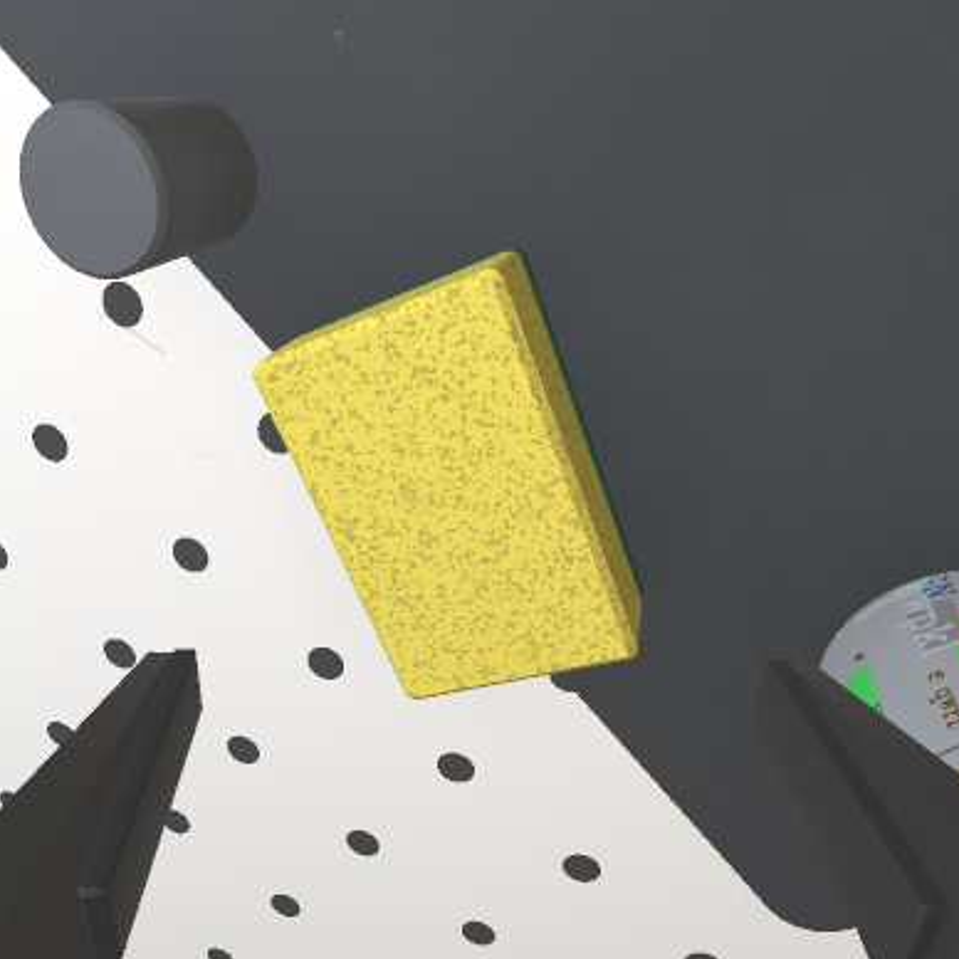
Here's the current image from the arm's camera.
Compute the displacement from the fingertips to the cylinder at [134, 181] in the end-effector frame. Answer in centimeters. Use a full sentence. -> The cylinder at [134, 181] is 6.0 cm to the left, 4.5 cm up and 9.9 cm forward.
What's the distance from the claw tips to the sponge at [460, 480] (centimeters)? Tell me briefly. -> 9.7 cm.
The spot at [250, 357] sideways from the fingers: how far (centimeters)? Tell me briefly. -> About 4.8 cm to the left.
